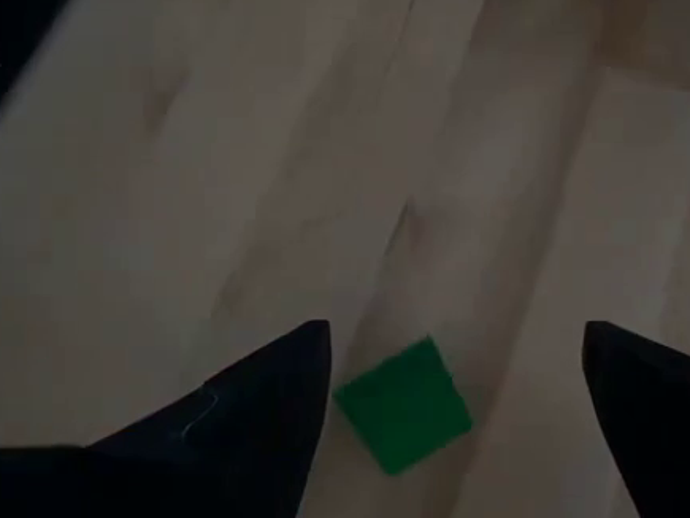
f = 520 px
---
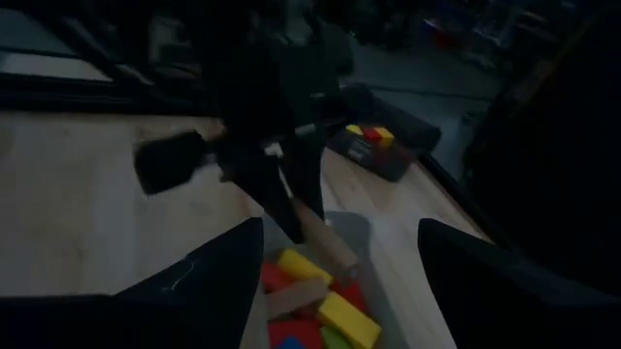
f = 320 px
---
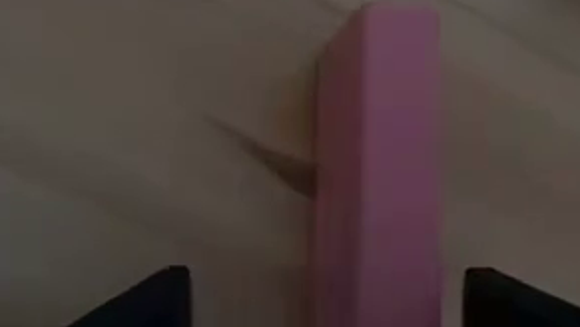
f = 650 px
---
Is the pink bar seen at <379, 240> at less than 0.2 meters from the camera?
yes
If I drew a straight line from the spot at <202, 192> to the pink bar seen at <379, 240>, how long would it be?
about 0.036 meters
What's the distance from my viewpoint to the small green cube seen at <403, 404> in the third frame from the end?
about 0.157 meters
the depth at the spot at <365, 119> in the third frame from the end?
about 0.187 meters
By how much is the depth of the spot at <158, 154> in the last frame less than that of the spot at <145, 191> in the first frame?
0.070 meters
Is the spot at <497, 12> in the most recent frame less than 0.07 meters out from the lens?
no
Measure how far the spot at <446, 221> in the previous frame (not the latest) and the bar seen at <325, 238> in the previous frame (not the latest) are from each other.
about 0.410 meters
